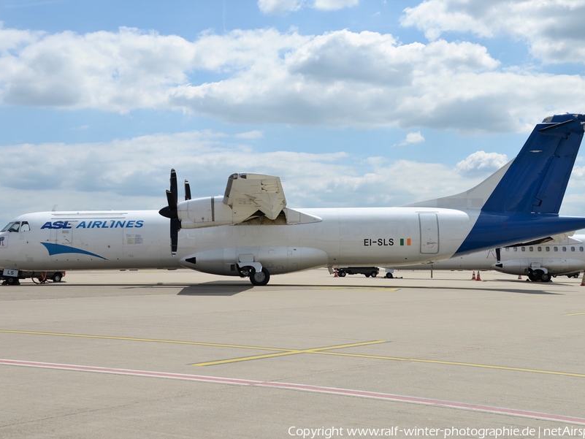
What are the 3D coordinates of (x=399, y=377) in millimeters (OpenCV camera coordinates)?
(1309, 1925, 7216)

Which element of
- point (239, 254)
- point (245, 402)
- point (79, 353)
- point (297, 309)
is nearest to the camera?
point (245, 402)

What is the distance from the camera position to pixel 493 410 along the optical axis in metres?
5.65

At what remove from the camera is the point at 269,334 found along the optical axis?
1125cm

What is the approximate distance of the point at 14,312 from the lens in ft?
50.0

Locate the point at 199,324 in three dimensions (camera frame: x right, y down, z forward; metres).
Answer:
(-2.00, 2.24, 12.58)

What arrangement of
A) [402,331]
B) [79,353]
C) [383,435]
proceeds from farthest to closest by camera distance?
[402,331] > [79,353] > [383,435]

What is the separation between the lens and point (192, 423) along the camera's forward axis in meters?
5.13

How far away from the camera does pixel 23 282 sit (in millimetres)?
37715

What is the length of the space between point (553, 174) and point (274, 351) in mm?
24231

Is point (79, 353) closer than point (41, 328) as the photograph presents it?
Yes

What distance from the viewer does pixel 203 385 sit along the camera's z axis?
21.8 feet

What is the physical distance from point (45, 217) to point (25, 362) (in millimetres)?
24223

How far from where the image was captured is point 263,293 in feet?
75.8

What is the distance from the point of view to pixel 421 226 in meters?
28.6

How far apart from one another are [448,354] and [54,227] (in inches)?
994

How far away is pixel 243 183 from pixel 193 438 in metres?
20.1

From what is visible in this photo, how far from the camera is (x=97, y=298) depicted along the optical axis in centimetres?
2036

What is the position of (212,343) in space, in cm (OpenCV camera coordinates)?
(-135, 208, 988)

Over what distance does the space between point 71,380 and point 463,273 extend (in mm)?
77605

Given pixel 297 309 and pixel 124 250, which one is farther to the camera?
pixel 124 250

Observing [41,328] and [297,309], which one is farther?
[297,309]

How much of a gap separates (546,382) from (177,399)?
4.30 m
